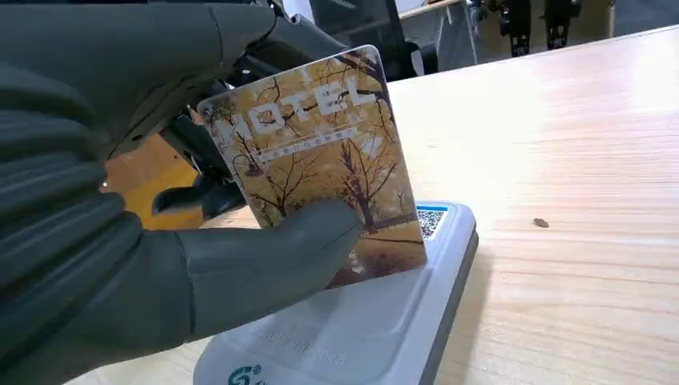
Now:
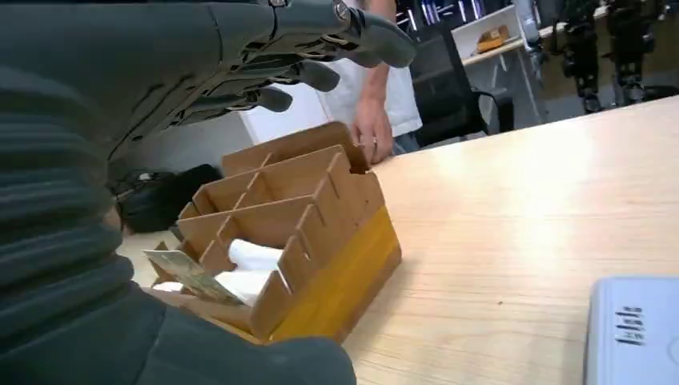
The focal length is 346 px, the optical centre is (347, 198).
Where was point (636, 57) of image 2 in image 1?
[564, 20]
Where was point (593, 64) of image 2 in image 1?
[526, 23]
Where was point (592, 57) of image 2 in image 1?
[525, 16]
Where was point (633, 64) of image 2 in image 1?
[562, 28]
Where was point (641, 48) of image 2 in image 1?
[567, 9]
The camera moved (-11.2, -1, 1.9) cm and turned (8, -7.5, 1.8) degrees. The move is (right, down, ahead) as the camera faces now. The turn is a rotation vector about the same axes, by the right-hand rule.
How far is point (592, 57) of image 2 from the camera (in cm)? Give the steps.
In image 1: (525, 16)
Lens distortion: small
Corrected for the turn = (525, 16) rotated by (-8, 7.5, -1.8) degrees = (567, 57)
Shift in x = 567 - 592 = -25 px
Pixels from centre = 567 - 347 = 220 px
Depth = (focal length · move right - pixels from centre · move ahead) / shift = (346 · (-11.2) - 220 · 1.9) / (-25) = (-3875.2 - 418) / (-25) = -4293.2 / (-25) = 171.7 cm
